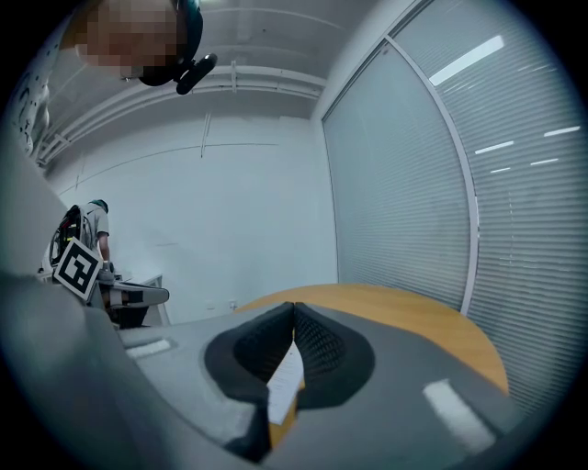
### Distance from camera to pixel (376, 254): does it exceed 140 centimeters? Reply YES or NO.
NO

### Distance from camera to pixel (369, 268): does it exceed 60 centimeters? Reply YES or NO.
YES

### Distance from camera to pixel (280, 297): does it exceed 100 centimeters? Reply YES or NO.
NO

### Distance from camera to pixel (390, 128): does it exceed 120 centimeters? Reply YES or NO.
NO

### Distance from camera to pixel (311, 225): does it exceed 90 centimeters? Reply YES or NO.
YES

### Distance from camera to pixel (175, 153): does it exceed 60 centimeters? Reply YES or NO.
YES

